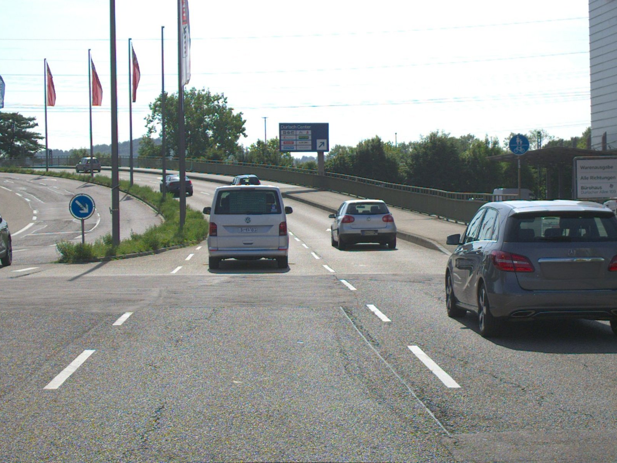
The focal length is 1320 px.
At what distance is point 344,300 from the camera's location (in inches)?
772

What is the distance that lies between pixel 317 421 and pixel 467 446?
1308 mm

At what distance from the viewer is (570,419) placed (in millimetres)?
9252

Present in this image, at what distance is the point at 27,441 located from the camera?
829 cm

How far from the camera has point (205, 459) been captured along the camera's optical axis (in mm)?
7788

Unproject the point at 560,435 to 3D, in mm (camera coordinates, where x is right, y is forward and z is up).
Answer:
(1625, 8544, -1303)

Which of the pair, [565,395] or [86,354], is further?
[86,354]

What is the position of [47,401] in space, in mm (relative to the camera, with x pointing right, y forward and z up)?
(-1968, 9939, -1267)

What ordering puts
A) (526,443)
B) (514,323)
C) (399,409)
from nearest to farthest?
1. (526,443)
2. (399,409)
3. (514,323)

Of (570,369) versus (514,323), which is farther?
(514,323)

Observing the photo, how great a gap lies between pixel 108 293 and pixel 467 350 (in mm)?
8675

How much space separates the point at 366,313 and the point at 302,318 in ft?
3.58

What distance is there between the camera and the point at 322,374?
11760 millimetres

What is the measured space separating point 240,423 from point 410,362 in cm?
370

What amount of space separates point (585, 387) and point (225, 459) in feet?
13.3

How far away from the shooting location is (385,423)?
918 centimetres

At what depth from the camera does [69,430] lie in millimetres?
8661

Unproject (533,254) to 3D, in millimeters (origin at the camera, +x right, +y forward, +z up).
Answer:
(2365, 13878, -239)

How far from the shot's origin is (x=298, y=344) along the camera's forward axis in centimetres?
1403

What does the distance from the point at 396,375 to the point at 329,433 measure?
3118 mm

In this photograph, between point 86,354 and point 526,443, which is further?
point 86,354

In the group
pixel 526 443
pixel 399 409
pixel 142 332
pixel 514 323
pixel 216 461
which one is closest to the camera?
pixel 216 461

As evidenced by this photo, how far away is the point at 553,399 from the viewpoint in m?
10.1
